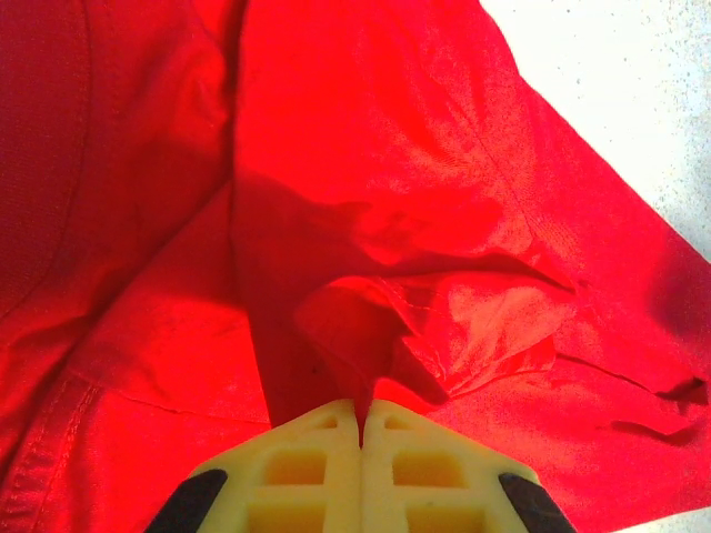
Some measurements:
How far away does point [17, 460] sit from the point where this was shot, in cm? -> 11.2 centimeters.
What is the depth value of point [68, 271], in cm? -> 11.5 centimeters.
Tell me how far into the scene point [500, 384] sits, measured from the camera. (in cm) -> 22.8 centimeters.
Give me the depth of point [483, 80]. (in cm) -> 19.8 centimeters.
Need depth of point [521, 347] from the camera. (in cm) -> 21.2 centimeters.
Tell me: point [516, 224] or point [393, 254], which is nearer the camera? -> Point [393, 254].
